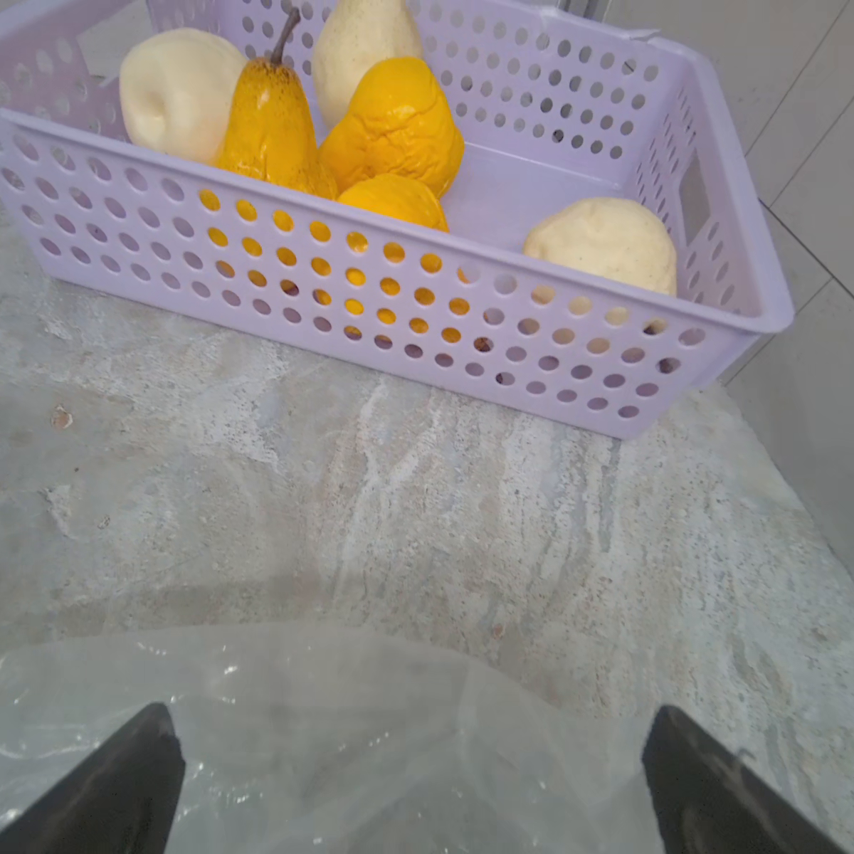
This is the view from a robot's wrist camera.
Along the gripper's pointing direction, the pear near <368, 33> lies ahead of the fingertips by 29.2 cm.
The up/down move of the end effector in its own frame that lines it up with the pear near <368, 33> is 16.8 cm up.
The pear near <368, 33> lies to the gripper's left.
